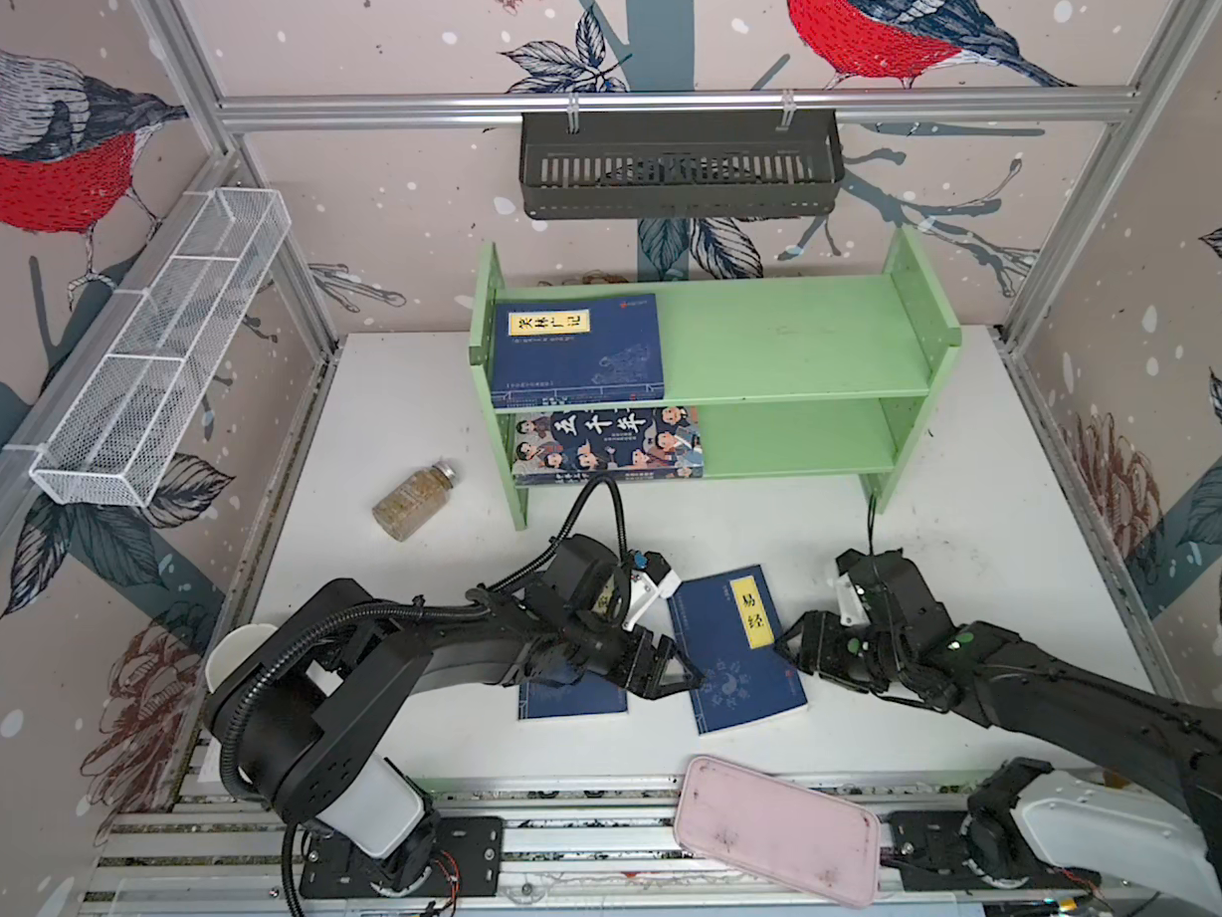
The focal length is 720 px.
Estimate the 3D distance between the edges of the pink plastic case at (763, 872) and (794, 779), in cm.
9.1
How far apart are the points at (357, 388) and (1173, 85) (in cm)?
121.6
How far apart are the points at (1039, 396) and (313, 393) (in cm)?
121.2
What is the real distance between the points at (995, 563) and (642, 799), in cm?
55.0
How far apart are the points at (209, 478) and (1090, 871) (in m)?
1.037
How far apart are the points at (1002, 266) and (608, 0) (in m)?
0.747
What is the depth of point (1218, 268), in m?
0.811
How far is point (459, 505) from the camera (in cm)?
101.1
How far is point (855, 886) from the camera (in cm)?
70.4
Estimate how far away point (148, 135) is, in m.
0.852
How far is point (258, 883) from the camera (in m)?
0.732
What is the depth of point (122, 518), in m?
0.793
